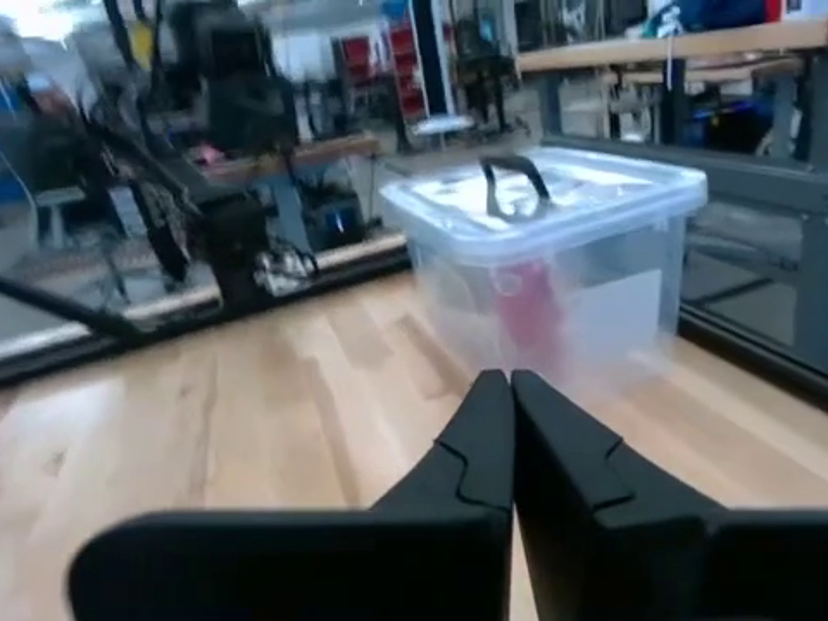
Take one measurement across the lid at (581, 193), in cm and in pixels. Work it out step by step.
True span ≈ 22.7 cm
Endpoints: (405, 224), (702, 173)
Span in the image = √((702 − 405)² + (224 − 173)²) = 301 px
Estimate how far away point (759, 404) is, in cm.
38.6
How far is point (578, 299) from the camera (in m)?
0.40
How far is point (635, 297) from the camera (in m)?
0.42
